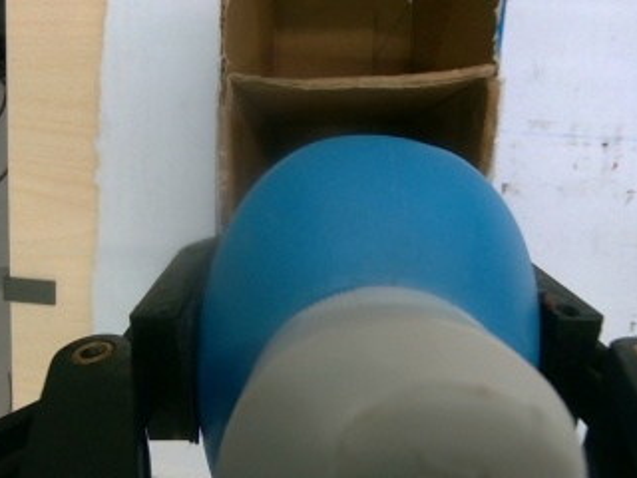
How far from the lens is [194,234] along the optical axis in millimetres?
314

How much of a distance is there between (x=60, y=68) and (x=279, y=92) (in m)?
0.245

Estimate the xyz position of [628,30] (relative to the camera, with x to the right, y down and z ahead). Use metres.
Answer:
(0.215, -0.145, 0.308)

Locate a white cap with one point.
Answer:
[397,397]

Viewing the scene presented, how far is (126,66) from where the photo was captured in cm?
30.1

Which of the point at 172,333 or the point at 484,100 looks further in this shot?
the point at 484,100

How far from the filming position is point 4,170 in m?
0.873

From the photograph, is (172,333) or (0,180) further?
(0,180)

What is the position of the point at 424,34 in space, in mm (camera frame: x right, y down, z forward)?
(66, -127, 271)

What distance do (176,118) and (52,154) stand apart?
0.344 ft

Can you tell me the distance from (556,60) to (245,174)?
254mm

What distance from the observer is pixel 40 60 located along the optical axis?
312 mm

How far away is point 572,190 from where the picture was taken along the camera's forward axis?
320 millimetres

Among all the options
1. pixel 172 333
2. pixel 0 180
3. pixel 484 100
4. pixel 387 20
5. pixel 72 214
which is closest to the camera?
pixel 172 333

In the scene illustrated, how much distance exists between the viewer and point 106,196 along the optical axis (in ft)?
1.017

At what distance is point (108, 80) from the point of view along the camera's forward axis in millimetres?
302

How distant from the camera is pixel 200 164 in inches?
12.14

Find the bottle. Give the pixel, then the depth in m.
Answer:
(367, 247), 0.073 m

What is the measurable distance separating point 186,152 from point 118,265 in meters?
0.100
